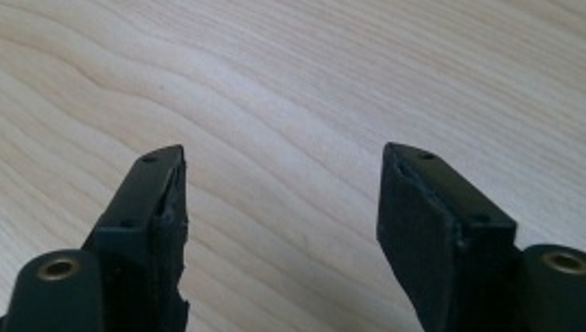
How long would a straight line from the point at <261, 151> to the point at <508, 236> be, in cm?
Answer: Looks like 9.7 cm.
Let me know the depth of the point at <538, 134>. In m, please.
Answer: Looks like 0.157 m.
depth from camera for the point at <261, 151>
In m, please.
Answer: It's 0.158 m away.
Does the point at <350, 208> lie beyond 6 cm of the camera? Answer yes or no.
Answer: Yes
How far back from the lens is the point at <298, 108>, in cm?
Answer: It's 16.4 cm away.
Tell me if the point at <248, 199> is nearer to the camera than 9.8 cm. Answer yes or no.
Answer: No
